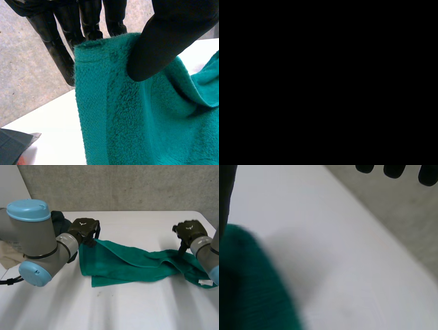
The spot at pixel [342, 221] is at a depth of 48 cm.
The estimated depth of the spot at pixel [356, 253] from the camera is 43 cm.
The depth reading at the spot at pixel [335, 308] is 30 cm.
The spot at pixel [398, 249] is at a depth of 61 cm.
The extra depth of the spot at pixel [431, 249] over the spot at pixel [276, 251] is 33 cm.
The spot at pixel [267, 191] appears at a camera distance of 36 cm.
